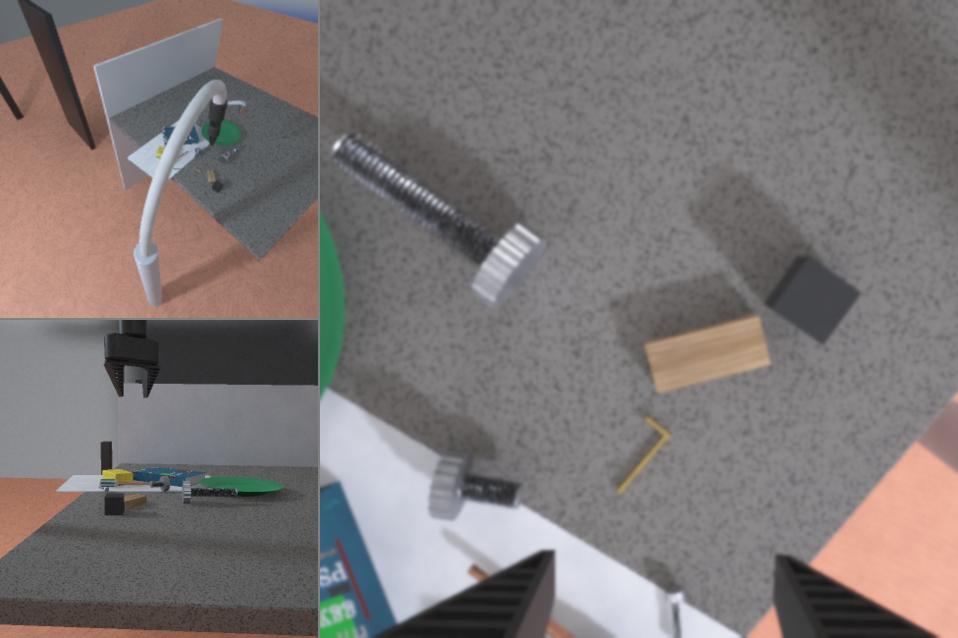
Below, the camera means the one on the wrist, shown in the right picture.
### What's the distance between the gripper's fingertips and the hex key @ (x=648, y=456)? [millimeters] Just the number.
222

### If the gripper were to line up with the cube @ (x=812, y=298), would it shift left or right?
right

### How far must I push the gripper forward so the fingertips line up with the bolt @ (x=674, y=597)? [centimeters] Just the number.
20.8

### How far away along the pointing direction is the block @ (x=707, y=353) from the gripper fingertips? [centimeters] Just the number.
20.5

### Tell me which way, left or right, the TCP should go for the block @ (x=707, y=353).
right

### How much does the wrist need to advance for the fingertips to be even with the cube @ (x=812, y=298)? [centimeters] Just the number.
18.7

